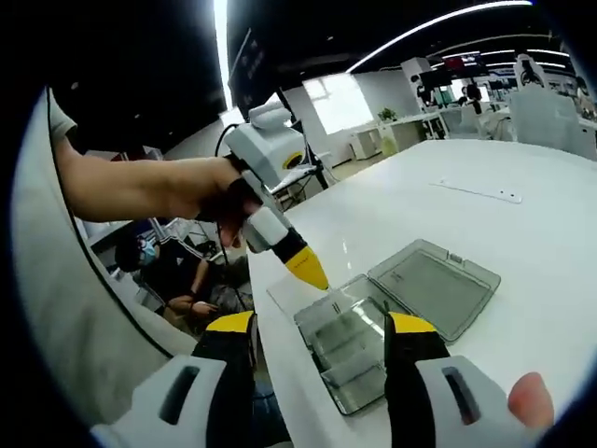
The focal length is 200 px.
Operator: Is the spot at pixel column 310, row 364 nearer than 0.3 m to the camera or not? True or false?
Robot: true
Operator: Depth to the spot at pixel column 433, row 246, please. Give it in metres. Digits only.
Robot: 0.27
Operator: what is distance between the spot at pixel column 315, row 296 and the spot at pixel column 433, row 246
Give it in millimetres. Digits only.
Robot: 217
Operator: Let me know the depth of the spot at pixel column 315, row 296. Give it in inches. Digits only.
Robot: 13
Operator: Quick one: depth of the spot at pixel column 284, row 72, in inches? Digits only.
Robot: 129
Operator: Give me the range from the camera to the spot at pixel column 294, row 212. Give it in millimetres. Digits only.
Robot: 802
